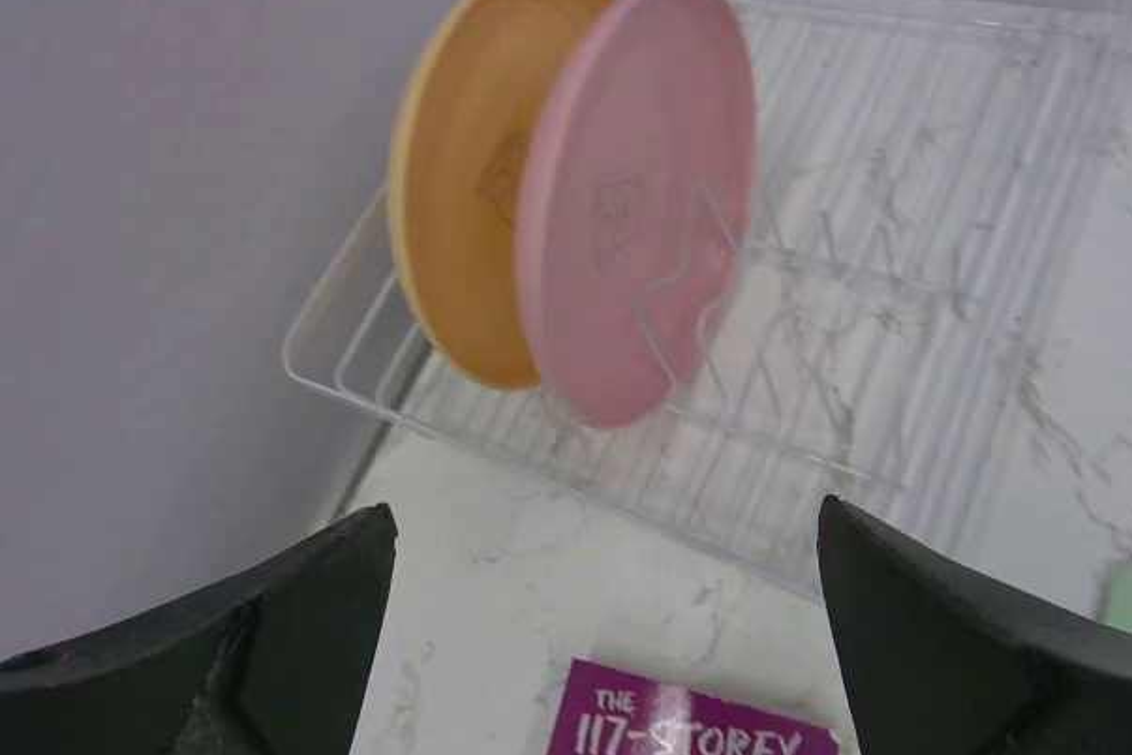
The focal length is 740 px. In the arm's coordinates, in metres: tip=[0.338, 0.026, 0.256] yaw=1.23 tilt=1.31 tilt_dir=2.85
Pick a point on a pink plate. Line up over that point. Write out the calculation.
Pink plate: pixel (648, 113)
Going straight down, the gripper lands at: (713, 665)
Error right in the picture ≈ -0.003 m
Error up in the picture ≈ 0.223 m
Picture right, in the arm's axes = (cos(yaw), sin(yaw)) = (cos(1.23), sin(1.23)) = (0.334, 0.942)
Picture up, in the arm's axes = (-sin(yaw), cos(yaw)) = (-0.942, 0.334)
Move = error right × picture right + error up × picture up = -0.003 × (0.334, 0.942) + 0.223 × (-0.942, 0.334) = (-0.211, 0.072) m
Target = tip + move = (0.338, 0.026) + (-0.211, 0.072) = (0.127, 0.098) m
Length of the move = √((-0.211)² + 0.072²) = 0.223 m
Lined up to begin with (within 0.02 m)? 0.223 ≥ 0.02, so no
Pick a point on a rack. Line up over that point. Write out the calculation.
Rack: pixel (928, 126)
Going straight down, the gripper lands at: (713, 665)
Error right in the picture ≈ 0.154 m
Error up in the picture ≈ 0.311 m
Picture right, in the arm's axes = (cos(yaw), sin(yaw)) = (cos(1.23), sin(1.23)) = (0.334, 0.942)
Picture up, in the arm's axes = (-sin(yaw), cos(yaw)) = (-0.942, 0.334)
Move = error right × picture right + error up × picture up = 0.154 × (0.334, 0.942) + 0.311 × (-0.942, 0.334) = (-0.242, 0.249) m
Target = tip + move = (0.338, 0.026) + (-0.242, 0.249) = (0.096, 0.275) m
Length of the move = √((-0.242)² + 0.249²) = 0.347 m
Lined up to begin with (within 0.02 m)? 0.347 ≥ 0.02, so no
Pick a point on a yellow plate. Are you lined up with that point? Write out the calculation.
Yellow plate: pixel (485, 72)
Going straight down, the gripper lands at: (713, 665)
Error right in the picture ≈ -0.070 m
Error up in the picture ≈ 0.232 m
Picture right, in the arm's axes = (cos(yaw), sin(yaw)) = (cos(1.23), sin(1.23)) = (0.334, 0.942)
Picture up, in the arm's axes = (-sin(yaw), cos(yaw)) = (-0.942, 0.334)
Move = error right × picture right + error up × picture up = -0.070 × (0.334, 0.942) + 0.232 × (-0.942, 0.334) = (-0.242, 0.012) m
Target = tip + move = (0.338, 0.026) + (-0.242, 0.012) = (0.096, 0.038) m
Length of the move = √((-0.242)² + 0.012²) = 0.242 m
Lined up (within 0.02 m)? 0.242 ≥ 0.02, so no
